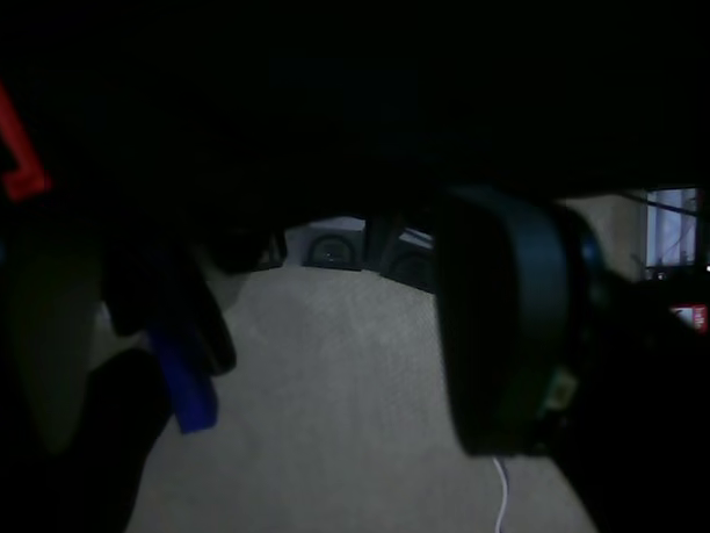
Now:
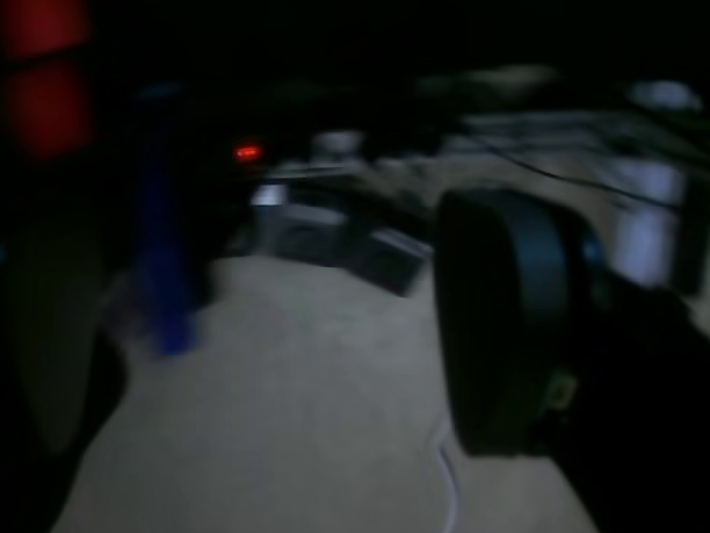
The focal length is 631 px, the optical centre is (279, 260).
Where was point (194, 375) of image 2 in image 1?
[241, 382]
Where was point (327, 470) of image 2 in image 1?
[378, 464]
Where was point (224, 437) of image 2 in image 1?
[275, 438]
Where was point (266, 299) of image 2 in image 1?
[302, 305]
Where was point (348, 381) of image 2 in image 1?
[390, 378]
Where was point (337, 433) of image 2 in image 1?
[383, 428]
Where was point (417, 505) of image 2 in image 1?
[468, 492]
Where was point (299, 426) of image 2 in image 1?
[347, 424]
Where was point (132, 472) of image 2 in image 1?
[192, 476]
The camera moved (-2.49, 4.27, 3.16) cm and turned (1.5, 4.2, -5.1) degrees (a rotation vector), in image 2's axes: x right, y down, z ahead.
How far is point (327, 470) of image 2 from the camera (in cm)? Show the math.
In image 1: (378, 464)
Lens distortion: small
Corrected for the turn = (378, 464) rotated by (-1.5, -4.2, 5.1) degrees = (313, 487)
Disparity in y = 487 − 470 = 17 px
Pixels from centre = 487 − 260 = 227 px
Depth = (focal length × move down − pixels from centre × move ahead) / disparity = (631 × 4.27 − 227 × 3.16) / 17 = (2694.37 − 717.32) / 17 = 1977.05 / 17 = 116.3 cm
